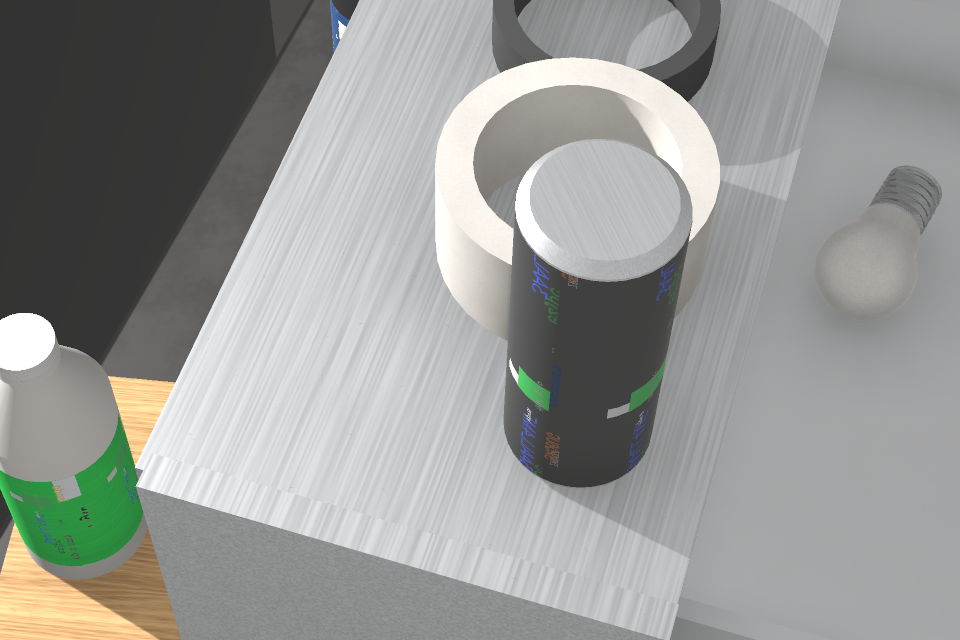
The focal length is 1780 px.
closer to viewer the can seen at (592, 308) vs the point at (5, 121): can seen at (592, 308)
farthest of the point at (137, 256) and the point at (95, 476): point at (137, 256)
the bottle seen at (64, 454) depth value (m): 0.798
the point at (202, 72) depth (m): 1.816
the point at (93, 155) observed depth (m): 1.624
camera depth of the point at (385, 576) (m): 0.619
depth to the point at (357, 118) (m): 0.718
